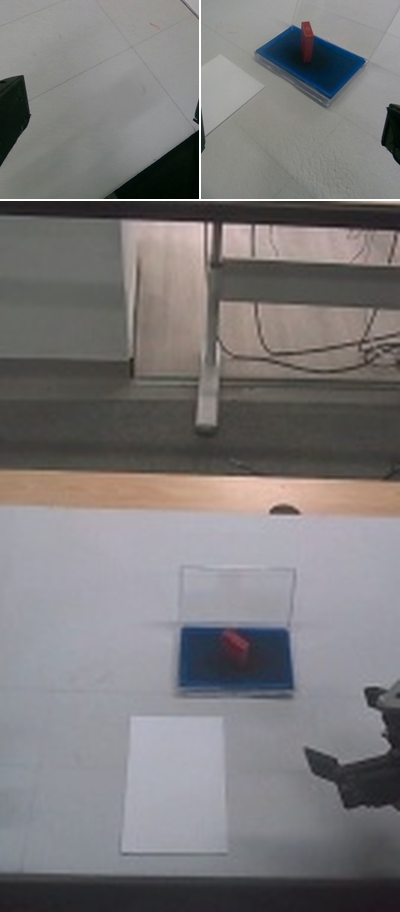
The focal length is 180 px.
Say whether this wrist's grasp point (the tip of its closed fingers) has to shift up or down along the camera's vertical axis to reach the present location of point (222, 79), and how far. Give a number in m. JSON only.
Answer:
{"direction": "up", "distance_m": 0.036}

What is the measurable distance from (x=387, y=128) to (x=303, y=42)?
0.563ft

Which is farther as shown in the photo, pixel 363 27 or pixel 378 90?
pixel 363 27

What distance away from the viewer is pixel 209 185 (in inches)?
6.61

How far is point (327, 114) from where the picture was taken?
0.22m

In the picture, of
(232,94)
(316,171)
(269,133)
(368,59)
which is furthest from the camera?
(368,59)

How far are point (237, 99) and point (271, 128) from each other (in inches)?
2.48

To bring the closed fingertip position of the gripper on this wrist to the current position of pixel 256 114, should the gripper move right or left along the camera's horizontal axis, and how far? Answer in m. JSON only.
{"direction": "left", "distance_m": 0.048}

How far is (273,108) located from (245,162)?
71mm

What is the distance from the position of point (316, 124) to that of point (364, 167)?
64mm

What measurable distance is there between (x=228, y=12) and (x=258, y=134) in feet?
0.94

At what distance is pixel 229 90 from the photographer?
9.33 inches

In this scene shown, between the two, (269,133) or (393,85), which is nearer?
(269,133)

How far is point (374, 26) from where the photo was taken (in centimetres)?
31.0

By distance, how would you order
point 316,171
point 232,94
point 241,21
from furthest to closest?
point 241,21, point 232,94, point 316,171

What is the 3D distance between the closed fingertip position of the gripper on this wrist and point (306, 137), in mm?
98

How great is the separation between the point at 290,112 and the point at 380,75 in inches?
5.38

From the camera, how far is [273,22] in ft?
1.10

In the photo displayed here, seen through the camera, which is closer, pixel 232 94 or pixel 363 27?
pixel 232 94

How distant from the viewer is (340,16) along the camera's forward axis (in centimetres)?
34.1

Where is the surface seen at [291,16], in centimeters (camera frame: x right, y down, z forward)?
(-1.9, -15.9, 34.6)

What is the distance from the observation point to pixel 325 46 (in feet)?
0.90

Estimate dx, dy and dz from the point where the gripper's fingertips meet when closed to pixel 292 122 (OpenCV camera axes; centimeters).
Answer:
(-0.3, 2.0, 10.1)

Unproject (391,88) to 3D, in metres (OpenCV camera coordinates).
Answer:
(0.116, -0.014, 0.250)

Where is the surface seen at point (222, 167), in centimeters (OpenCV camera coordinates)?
(-8.1, 7.1, 17.8)

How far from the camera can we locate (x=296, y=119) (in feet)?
0.71

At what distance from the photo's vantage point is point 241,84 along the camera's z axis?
24.4 centimetres
